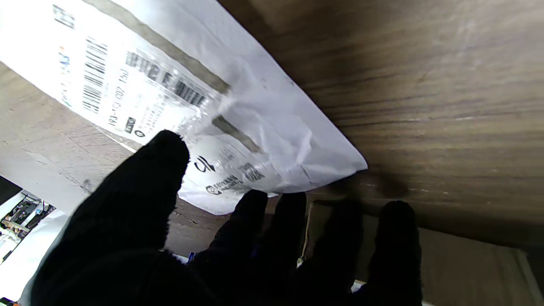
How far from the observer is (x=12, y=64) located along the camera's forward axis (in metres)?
0.161

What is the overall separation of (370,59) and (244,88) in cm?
5.4

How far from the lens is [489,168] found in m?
0.102

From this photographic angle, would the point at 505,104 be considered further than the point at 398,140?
No

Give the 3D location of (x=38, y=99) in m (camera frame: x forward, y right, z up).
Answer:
(0.190, -0.185, 0.048)

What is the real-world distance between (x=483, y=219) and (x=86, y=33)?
0.773ft

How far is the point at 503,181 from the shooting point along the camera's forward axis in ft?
0.346

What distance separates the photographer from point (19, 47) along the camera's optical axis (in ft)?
0.469

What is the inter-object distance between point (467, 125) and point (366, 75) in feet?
0.147

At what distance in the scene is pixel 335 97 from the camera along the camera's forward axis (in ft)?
0.329

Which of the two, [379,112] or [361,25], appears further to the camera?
[379,112]

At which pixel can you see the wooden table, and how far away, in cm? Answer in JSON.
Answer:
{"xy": [425, 85], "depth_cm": 8.5}

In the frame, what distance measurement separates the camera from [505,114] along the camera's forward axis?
0.083 meters

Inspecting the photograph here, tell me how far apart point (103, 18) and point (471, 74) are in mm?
151

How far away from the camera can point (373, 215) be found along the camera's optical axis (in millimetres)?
158

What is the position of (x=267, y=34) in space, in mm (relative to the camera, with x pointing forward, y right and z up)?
(89, 3, 47)

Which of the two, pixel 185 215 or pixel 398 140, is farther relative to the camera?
pixel 185 215

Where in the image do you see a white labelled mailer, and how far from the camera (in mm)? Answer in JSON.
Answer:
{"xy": [204, 106], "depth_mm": 125}

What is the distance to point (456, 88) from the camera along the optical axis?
0.082m
